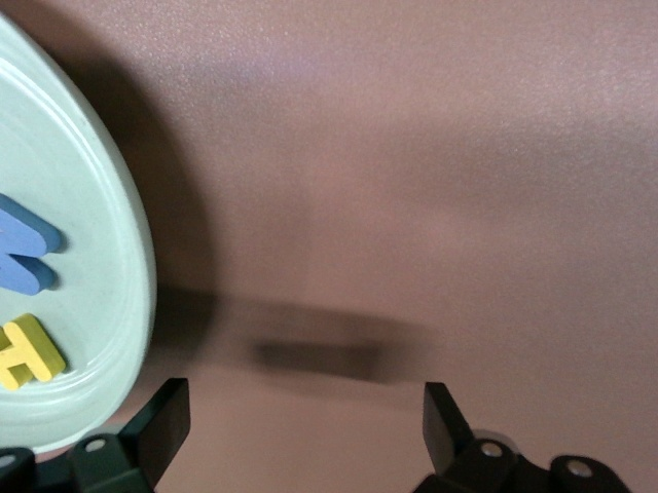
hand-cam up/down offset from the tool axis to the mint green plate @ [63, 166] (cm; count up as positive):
9.5
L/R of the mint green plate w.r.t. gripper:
left
